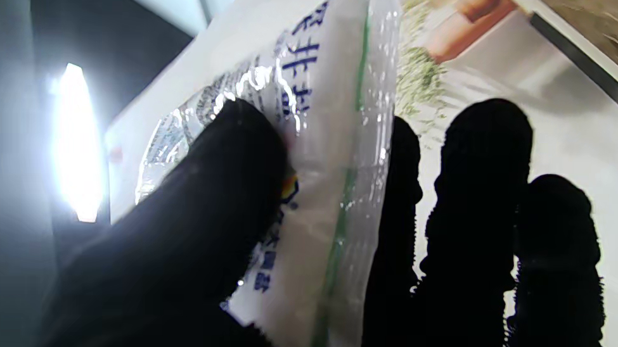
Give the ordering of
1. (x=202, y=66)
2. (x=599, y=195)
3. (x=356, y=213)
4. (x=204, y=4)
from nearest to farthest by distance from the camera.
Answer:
(x=356, y=213)
(x=599, y=195)
(x=202, y=66)
(x=204, y=4)

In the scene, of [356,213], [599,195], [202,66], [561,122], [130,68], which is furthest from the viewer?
[130,68]

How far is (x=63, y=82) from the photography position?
2581mm

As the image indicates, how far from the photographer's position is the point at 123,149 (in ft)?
4.17

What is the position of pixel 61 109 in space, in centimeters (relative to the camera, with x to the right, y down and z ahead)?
(-163.0, -41.9, 251.1)

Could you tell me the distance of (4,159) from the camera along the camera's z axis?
2.14 m

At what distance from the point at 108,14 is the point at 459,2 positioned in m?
3.20

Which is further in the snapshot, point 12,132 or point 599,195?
point 12,132

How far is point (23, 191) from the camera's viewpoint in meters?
2.19

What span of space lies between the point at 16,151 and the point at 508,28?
2613 millimetres

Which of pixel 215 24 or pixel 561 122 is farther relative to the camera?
pixel 215 24

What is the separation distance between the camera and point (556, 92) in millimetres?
475

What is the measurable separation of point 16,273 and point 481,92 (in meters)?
2.50

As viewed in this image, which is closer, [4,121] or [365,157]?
[365,157]

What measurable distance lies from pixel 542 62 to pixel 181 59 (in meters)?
1.06

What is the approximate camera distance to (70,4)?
2.81 m

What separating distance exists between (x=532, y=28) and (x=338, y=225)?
616 millimetres

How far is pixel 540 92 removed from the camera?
0.49 metres

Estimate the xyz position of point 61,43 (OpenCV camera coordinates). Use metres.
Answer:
(-1.714, -0.905, 2.649)

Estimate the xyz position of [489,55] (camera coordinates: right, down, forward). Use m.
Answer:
(0.304, -0.199, 0.557)

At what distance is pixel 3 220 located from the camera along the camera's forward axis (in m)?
2.06

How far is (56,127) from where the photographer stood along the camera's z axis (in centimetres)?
245.4

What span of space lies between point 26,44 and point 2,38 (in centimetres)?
14.0
